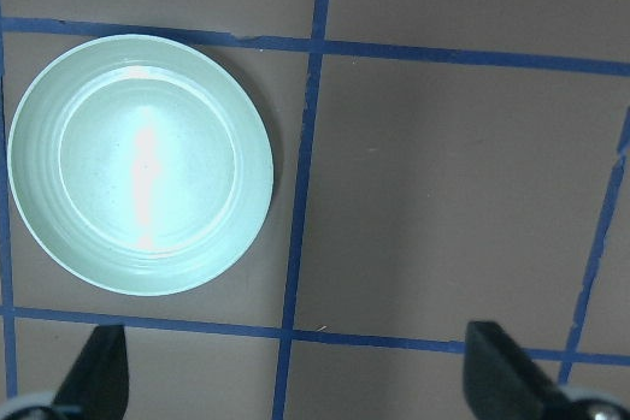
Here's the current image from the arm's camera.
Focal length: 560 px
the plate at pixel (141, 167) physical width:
194 millimeters
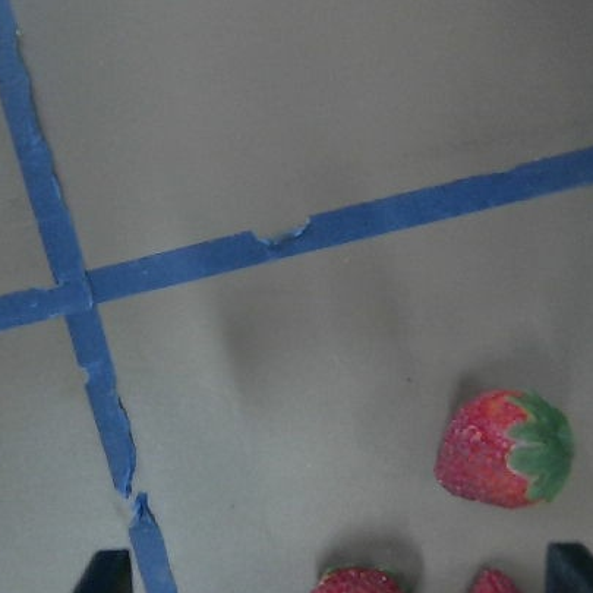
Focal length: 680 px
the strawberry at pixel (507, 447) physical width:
31 millimeters
